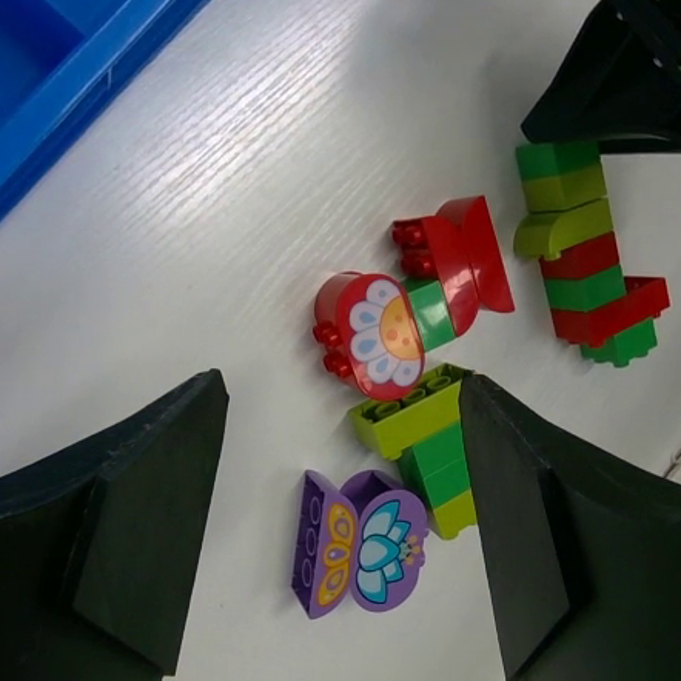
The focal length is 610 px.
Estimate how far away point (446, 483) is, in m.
0.310
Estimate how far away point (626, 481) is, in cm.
8.1
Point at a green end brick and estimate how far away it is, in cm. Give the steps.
Position in the image: (541, 161)
Endpoints: (517, 164), (598, 150)
Span in the image = √((598 - 517)² + (164 - 150)²) = 82 px
Actual span ≈ 4.3 cm
Distance from the camera = focal length · actual span / span in the image = 610 · 4.3 / 82 = 32.0 cm
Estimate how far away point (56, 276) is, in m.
0.259
